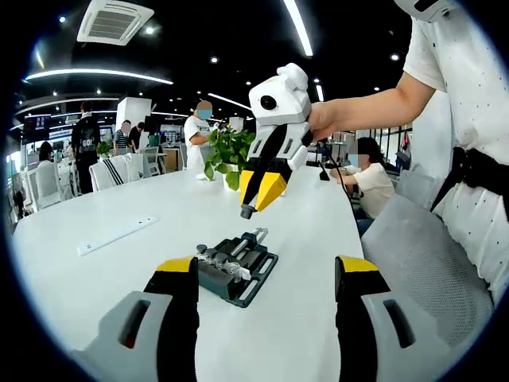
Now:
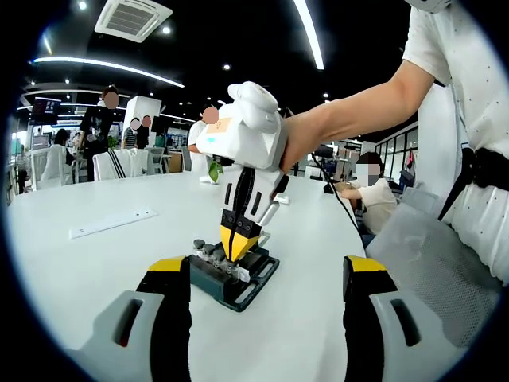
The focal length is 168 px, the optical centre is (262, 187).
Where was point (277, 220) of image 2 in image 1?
[273, 214]
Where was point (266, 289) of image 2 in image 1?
[266, 285]
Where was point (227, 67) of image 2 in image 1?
[214, 60]
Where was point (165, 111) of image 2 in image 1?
[156, 108]
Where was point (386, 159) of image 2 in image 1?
[381, 141]
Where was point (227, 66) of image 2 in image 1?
[214, 59]
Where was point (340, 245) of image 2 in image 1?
[336, 237]
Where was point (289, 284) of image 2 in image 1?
[287, 278]
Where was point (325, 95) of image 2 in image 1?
[316, 80]
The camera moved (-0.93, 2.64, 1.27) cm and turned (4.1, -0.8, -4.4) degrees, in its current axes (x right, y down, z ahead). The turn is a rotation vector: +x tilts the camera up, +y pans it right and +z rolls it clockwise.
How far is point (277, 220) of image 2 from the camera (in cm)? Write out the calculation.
Same point in image 1: (273, 214)
Lens distortion: small
Without the rotation = (273, 214) rotated by (-4.1, 0.8, 4.4) degrees = (273, 227)
Parallax in y = 227 - 220 = 7 px, too small to triangulate
Estimated depth ≈ 55.2 cm
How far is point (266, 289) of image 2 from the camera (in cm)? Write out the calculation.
Same point in image 1: (266, 285)
Lens distortion: too large to triangulate
Estimated depth ≈ 23.9 cm
